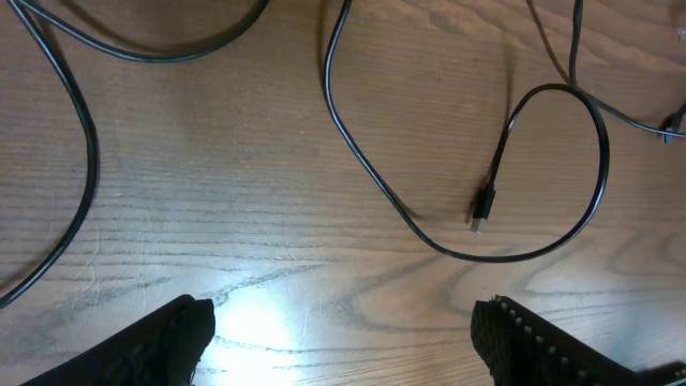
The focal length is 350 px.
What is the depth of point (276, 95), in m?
0.232
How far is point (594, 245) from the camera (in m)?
0.385
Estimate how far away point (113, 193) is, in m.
0.209
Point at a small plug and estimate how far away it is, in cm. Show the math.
Location: (487, 193)
Edges: (473, 232), (490, 183)
Size in pixels = √((490 - 473)² + (232 - 183)²) = 52 px
Physical size ≈ 4.6 cm
Depth = focal length × physical size / size in pixels = 350 × 4.6 / 52 = 31.0 cm
